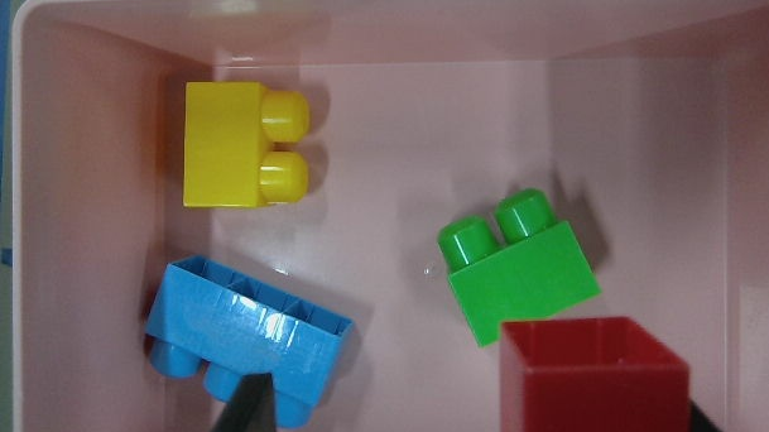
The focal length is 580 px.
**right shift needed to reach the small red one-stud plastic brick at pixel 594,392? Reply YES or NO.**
YES

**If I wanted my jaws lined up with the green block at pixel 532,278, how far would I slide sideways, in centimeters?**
Right: 4.6 centimeters

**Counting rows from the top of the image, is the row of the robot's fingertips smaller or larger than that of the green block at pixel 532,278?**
Larger

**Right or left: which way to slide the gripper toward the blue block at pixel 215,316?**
Left

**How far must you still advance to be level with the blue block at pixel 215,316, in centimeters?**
12.4 centimeters

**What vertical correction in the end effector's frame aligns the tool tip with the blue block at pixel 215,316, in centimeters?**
Down: 2.4 centimeters

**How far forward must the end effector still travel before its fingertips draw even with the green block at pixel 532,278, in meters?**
0.115 meters

